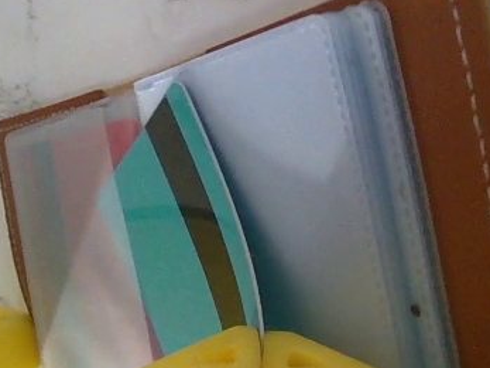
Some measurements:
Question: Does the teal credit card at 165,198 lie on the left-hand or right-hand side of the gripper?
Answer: Should be left.

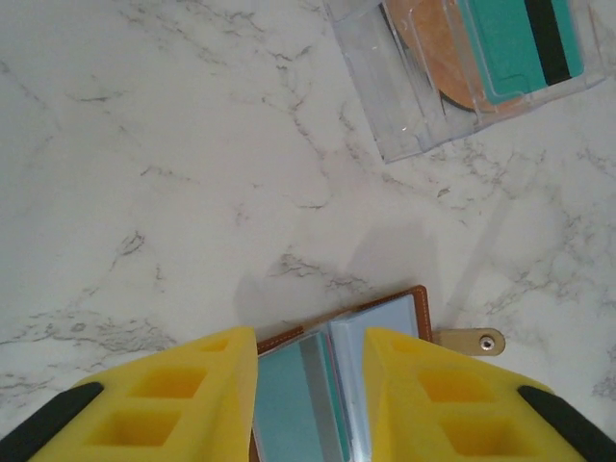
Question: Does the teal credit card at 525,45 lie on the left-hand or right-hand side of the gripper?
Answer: Should be right.

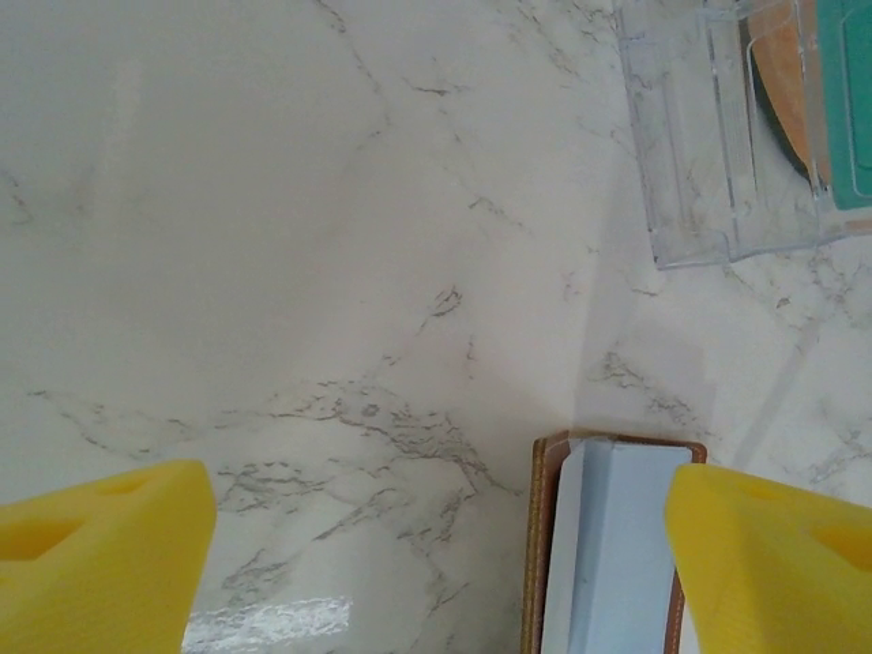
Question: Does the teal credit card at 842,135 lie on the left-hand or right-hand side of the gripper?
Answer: Should be right.

